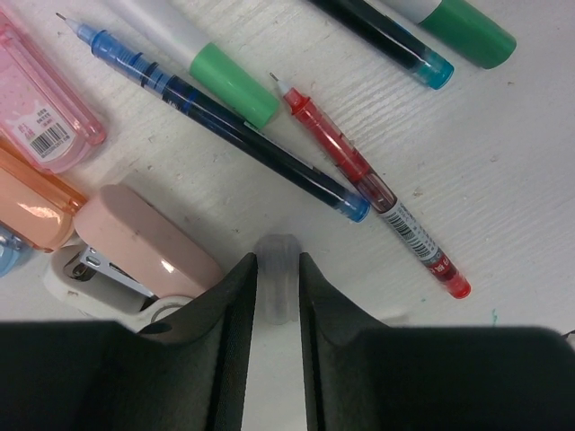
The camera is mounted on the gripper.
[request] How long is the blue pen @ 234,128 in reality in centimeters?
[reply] 12 centimeters
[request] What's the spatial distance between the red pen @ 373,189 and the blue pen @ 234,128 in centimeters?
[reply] 6 centimeters
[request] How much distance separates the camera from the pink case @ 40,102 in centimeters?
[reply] 11 centimeters
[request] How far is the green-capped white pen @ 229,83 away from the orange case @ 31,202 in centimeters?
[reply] 8 centimeters
